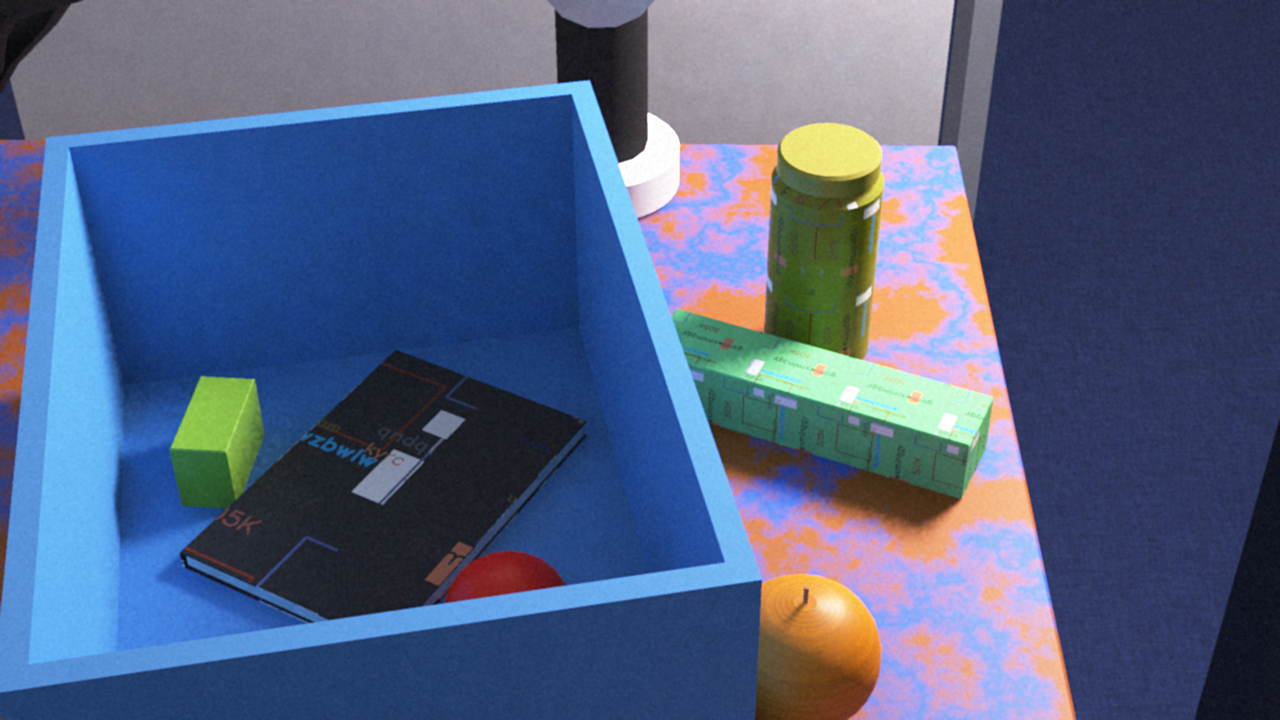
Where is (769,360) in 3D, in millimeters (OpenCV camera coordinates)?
(74, 0, 1056)

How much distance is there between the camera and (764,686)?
860 millimetres

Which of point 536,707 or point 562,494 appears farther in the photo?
point 562,494

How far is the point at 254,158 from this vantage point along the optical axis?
1022mm

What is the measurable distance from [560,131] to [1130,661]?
1.328 metres

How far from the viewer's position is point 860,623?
87.0 cm

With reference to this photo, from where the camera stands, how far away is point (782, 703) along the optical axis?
2.819 feet

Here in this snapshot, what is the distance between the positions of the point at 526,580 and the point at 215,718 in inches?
7.56

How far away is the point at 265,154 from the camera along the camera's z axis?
102.2 cm

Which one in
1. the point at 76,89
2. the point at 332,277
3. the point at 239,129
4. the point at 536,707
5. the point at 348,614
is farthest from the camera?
the point at 76,89

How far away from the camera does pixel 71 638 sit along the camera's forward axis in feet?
2.661

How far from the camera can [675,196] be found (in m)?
1.259

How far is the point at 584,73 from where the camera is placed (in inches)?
46.63

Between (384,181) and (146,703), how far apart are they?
408 millimetres

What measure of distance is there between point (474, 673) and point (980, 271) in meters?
0.563

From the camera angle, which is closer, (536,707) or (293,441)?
(536,707)

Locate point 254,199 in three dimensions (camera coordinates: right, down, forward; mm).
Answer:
(-217, -90, 1039)
